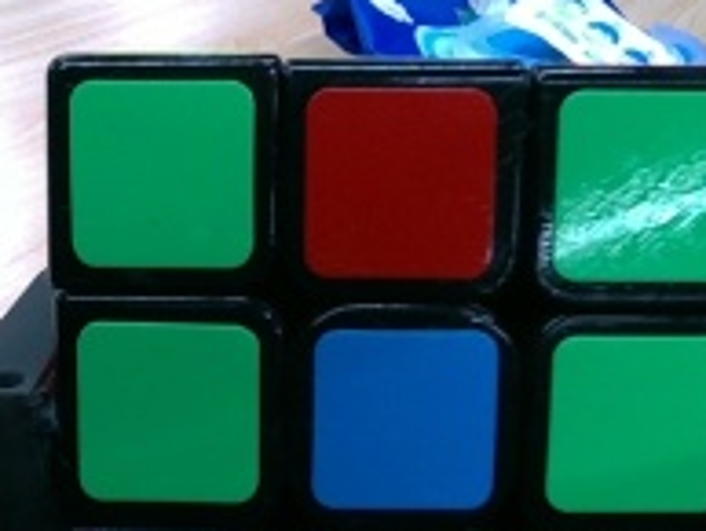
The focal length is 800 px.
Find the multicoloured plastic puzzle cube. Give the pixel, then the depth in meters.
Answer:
[407, 386], 0.072 meters

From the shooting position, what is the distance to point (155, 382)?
0.071 metres

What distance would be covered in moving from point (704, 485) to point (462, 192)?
3.5 centimetres

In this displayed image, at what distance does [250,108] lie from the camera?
0.069m

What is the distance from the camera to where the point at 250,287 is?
7.1 centimetres

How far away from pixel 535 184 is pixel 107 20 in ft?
1.197

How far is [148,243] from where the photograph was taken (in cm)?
7.0

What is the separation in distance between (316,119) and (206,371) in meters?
0.025

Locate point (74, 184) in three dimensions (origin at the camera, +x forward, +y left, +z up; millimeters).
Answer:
(69, 25, 7)

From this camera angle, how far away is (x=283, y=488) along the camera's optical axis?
2.89 inches

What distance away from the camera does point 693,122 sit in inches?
2.83

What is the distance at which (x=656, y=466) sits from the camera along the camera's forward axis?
0.244 ft

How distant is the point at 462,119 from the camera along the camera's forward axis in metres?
0.070

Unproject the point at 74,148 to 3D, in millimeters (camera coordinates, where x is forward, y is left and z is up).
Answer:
(69, 25, 10)

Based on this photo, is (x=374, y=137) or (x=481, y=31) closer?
(x=374, y=137)

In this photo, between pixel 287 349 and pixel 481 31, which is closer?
pixel 287 349
